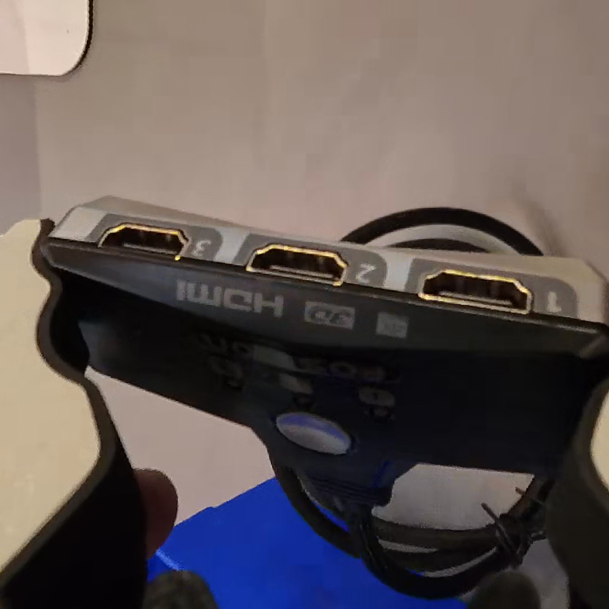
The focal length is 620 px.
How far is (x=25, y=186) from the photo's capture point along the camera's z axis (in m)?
0.431

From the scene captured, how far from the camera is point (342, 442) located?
0.113 metres

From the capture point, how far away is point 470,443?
0.336ft

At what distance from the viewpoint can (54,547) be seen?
0.222ft

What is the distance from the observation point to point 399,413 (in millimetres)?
102

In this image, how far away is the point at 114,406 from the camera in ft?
1.386

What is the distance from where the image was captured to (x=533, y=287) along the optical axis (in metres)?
0.085

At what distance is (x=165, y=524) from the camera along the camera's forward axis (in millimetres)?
129

